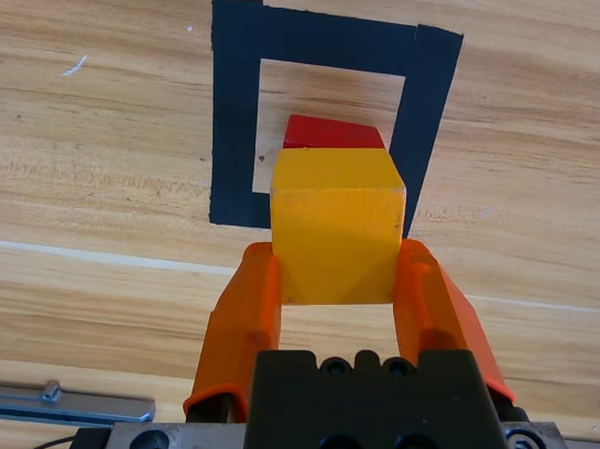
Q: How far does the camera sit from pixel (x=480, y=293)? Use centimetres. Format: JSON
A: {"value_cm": 23.6}
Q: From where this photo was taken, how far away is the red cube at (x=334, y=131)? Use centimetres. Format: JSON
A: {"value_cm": 18.5}
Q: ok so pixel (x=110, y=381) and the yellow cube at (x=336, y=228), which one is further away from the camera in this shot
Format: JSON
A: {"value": "pixel (x=110, y=381)"}
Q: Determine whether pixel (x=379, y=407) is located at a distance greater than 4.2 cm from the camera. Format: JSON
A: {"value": true}
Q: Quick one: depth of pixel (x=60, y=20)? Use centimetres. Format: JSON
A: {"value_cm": 18.1}
